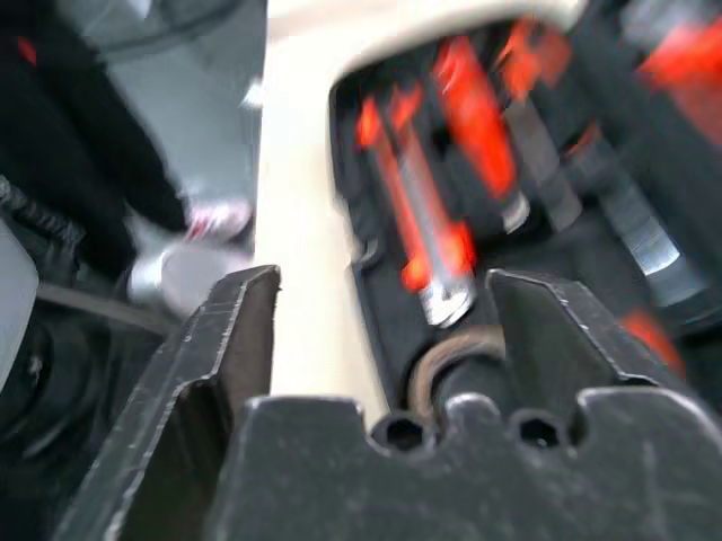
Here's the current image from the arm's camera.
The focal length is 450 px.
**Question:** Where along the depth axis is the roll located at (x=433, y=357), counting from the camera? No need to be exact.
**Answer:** about 0.18 m

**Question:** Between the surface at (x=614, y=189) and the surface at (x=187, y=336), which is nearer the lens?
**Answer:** the surface at (x=187, y=336)

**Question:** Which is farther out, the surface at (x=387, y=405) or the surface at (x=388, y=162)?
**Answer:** the surface at (x=388, y=162)

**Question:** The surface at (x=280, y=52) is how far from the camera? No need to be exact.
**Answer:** about 0.33 m

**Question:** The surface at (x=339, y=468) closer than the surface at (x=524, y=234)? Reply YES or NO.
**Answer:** YES

